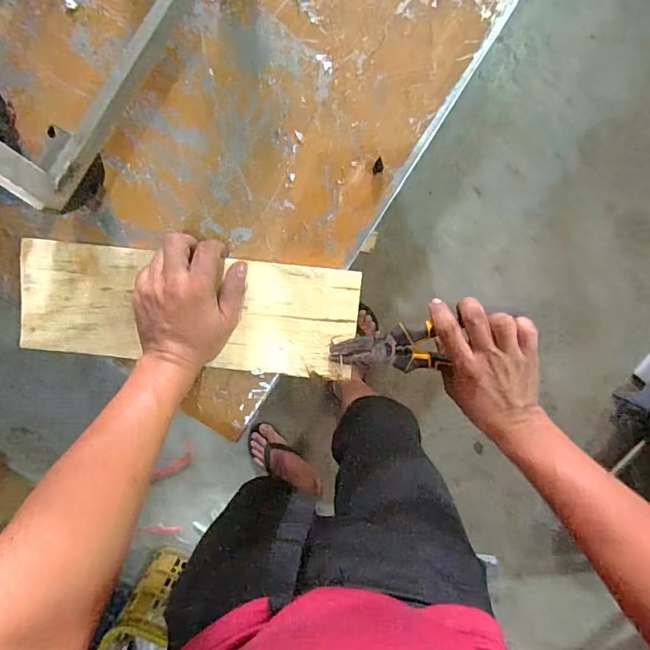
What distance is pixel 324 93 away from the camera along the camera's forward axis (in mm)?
483

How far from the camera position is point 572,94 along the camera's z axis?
1.250 m

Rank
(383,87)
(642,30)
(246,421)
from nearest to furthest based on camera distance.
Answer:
(383,87)
(246,421)
(642,30)

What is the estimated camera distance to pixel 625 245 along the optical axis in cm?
130.8

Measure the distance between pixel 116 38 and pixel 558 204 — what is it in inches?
46.87

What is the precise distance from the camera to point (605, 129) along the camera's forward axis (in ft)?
4.116

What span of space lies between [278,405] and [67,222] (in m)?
0.890

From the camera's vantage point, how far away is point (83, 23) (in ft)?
1.567

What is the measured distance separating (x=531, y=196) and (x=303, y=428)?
90.5cm

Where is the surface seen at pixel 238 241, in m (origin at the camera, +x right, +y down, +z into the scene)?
(-0.093, -0.090, 0.502)

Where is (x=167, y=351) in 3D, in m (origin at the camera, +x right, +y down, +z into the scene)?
(-0.150, 0.026, 0.442)

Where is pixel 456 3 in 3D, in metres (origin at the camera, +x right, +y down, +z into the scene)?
(0.134, -0.327, 0.472)

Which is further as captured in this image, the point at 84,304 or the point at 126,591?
the point at 126,591

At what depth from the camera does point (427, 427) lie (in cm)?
147.3

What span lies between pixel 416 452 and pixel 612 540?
37.4 centimetres

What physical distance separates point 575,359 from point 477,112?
75.1 centimetres

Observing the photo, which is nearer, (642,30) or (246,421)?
(246,421)

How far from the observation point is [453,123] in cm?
123.6

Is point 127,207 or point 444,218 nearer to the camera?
point 127,207

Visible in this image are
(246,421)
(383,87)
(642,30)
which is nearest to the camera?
(383,87)

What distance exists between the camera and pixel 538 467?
0.434 metres

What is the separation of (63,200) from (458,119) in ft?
3.607

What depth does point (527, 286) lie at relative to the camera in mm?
1315
